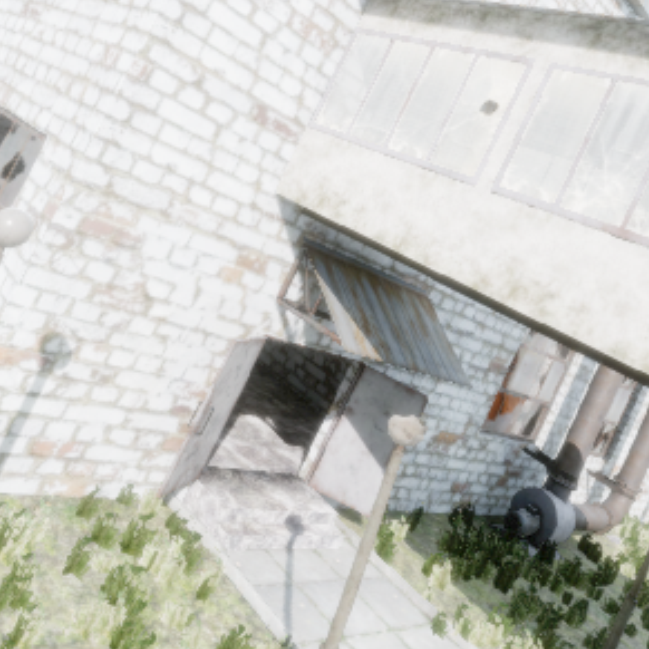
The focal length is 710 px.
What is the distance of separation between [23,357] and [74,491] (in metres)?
2.11

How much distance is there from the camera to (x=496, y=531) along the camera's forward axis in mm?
15118

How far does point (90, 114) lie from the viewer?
7.94m

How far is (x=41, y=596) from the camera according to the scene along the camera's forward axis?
777 centimetres

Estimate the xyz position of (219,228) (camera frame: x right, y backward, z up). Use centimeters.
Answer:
(-134, -930, 130)

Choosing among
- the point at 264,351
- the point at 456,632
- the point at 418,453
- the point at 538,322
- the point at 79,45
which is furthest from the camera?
the point at 264,351

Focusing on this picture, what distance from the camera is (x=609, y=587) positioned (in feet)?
54.2

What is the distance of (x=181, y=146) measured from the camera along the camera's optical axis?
27.7 feet

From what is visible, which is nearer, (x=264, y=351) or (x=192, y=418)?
(x=192, y=418)

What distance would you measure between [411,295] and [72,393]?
5.46m

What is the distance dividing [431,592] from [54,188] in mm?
8015

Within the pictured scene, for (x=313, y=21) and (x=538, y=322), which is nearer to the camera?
(x=538, y=322)

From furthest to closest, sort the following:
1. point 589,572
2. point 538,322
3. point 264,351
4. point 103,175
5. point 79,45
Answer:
1. point 264,351
2. point 589,572
3. point 79,45
4. point 103,175
5. point 538,322

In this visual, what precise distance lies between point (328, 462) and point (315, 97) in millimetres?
6150

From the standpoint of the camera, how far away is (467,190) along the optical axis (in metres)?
7.48

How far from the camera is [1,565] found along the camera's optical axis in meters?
7.91

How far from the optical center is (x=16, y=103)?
9.46 meters

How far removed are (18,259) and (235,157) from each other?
9.05 feet

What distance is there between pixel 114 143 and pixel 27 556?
4.21m

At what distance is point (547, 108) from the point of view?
1086cm

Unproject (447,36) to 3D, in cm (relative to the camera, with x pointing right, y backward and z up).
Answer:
(150, -811, 350)

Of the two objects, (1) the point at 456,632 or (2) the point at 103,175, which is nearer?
(2) the point at 103,175

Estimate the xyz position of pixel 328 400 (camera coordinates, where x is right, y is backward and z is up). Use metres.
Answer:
(0.15, -17.10, -1.58)
